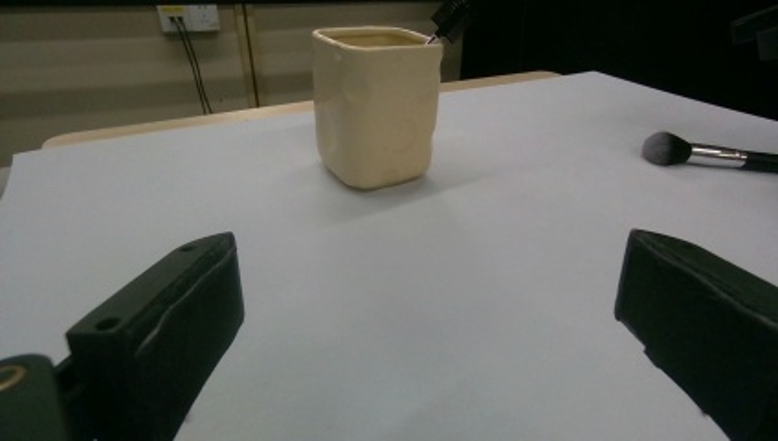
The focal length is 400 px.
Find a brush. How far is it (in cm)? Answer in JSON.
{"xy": [698, 151], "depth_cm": 38.1}
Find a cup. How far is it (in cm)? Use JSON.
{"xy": [373, 103], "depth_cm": 27.6}
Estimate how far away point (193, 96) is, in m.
1.35
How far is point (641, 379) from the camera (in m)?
0.19
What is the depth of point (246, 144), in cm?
38.7
